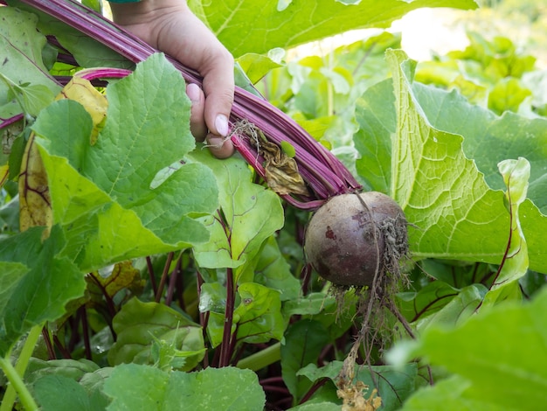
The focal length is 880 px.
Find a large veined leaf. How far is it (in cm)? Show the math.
Location: (126, 170)
Edge pixels: (119, 259), (141, 63)
Apparent size = sqrt((141 - 119)^2 + (259 - 63)^2) = 197 px
Actual size: about 14.0 cm
Distance = focal length * actual size / apparent size = 880 * 14.0 / 197 = 62.5 cm
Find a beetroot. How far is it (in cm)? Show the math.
Location: (356, 239)
Edge pixels: (308, 259), (405, 219)
Apparent size = sqrt((405 - 308)^2 + (259 - 219)^2) = 105 px
Actual size: about 9.0 cm
Distance = focal length * actual size / apparent size = 880 * 9.0 / 105 = 75.4 cm
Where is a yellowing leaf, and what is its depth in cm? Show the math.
Location: (33, 191)
Edge pixels: (31, 135), (45, 235)
Apparent size = sqrt((45 - 31)^2 + (235 - 135)^2) = 101 px
Actual size: about 7.2 cm
Distance = focal length * actual size / apparent size = 880 * 7.2 / 101 = 62.7 cm
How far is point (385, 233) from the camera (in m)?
0.753
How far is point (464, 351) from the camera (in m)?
0.429
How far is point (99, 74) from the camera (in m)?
0.706
